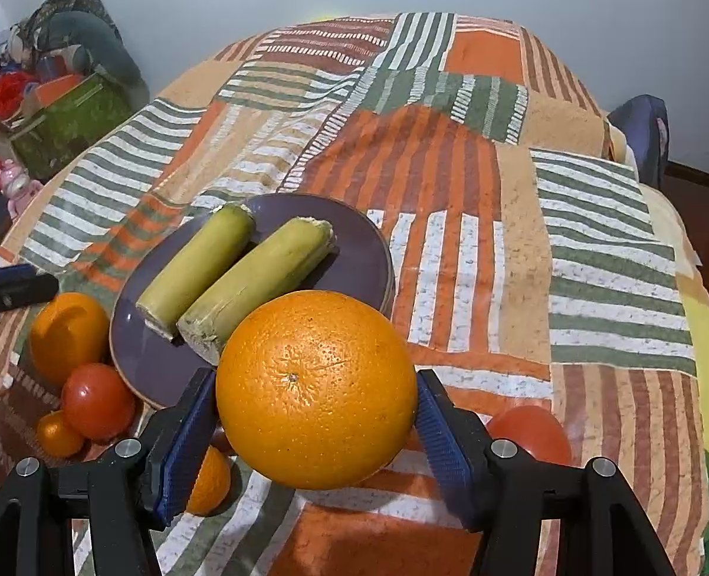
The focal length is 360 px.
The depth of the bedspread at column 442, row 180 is 282 mm.
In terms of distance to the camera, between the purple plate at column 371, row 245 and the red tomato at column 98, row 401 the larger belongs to the purple plate.
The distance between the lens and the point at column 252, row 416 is 93 mm.
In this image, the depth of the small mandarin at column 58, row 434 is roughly 149 mm.
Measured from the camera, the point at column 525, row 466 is 67 mm away.
